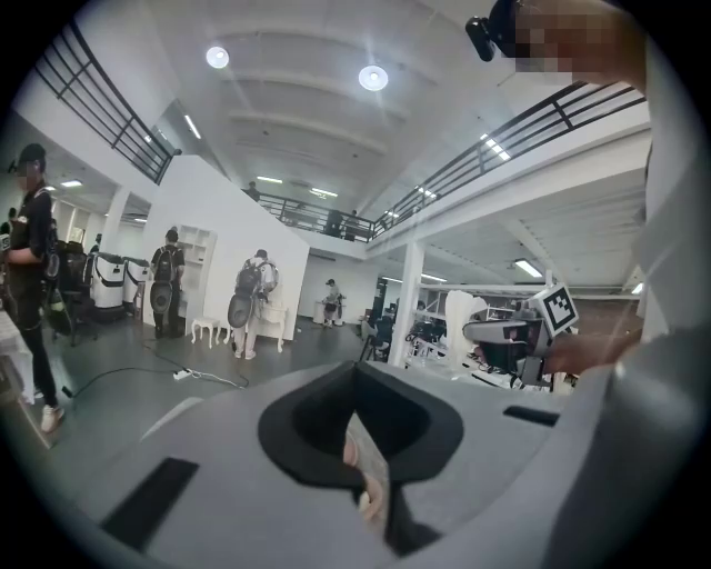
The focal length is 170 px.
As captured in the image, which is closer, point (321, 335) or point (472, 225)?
point (472, 225)

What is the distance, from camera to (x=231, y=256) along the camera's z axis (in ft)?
9.174

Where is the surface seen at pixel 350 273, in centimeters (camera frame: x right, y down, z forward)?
(-11.9, -21.8, 535.7)

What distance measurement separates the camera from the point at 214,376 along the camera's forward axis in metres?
1.494

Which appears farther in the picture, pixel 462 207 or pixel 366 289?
pixel 366 289

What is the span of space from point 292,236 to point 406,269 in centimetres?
235.7

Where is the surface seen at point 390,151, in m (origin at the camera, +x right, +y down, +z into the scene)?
(1.136, -4.044, 4.426)

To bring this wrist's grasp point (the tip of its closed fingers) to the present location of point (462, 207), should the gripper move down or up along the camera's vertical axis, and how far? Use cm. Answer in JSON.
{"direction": "up", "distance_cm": 105.8}

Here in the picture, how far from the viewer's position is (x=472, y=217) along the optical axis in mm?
1794

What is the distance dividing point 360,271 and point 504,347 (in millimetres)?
5267

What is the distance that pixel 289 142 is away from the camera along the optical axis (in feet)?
15.125

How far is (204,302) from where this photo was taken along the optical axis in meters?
2.600

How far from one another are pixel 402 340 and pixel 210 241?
405.3cm

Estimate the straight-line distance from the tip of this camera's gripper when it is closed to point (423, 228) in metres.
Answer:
3.069

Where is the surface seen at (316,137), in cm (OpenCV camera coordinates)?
(-123.4, -465.7, 438.1)

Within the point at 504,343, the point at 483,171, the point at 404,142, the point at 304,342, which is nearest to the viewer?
the point at 504,343

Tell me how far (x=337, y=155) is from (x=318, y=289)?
4673mm

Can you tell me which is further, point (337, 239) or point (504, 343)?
point (337, 239)

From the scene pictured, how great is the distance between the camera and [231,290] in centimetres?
280.9

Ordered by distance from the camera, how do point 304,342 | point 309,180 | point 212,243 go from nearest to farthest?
point 212,243 → point 304,342 → point 309,180

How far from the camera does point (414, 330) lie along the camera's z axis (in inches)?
106.30

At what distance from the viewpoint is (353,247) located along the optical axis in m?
5.093

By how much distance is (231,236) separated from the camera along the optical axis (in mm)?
2785

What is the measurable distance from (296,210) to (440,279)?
16.641 feet

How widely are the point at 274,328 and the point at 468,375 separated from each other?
3546mm

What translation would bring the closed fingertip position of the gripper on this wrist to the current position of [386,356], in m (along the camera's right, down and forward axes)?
(0.682, 1.587, 3.306)

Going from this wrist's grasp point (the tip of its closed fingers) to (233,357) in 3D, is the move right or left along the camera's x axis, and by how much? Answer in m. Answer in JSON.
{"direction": "left", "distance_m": 1.808}
